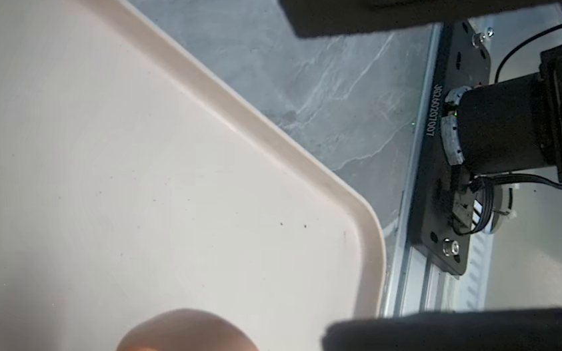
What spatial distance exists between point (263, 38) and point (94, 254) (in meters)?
0.14

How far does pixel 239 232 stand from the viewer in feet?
0.70

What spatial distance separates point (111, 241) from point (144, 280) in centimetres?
2.1

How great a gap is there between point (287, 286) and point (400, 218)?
12.2 centimetres

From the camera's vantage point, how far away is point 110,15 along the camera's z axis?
6.78 inches

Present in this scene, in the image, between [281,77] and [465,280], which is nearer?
[281,77]

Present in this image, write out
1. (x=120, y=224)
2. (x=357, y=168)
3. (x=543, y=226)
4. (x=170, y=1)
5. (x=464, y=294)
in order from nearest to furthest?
(x=120, y=224) < (x=170, y=1) < (x=357, y=168) < (x=464, y=294) < (x=543, y=226)

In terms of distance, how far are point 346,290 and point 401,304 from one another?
6.8 cm

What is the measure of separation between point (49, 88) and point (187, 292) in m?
0.09

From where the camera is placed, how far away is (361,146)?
0.973 feet

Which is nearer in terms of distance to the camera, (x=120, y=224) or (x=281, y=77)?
(x=120, y=224)

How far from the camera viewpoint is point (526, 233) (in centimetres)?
47.3

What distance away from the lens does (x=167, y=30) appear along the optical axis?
0.20 m

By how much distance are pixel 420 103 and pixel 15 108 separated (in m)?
0.29

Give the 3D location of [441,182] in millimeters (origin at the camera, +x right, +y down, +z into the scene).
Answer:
(114, 6, 349)

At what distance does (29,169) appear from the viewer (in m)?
0.15

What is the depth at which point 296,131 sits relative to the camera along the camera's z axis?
0.25 meters

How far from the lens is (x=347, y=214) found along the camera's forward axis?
0.27 m

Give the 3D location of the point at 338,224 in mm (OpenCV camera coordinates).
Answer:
(31, 27, 266)

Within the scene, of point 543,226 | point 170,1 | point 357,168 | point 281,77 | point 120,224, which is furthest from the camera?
point 543,226

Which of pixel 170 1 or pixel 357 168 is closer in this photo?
pixel 170 1

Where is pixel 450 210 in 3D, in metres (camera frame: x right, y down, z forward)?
(0.121, 0.025, 0.349)

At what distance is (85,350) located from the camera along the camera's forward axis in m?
0.15
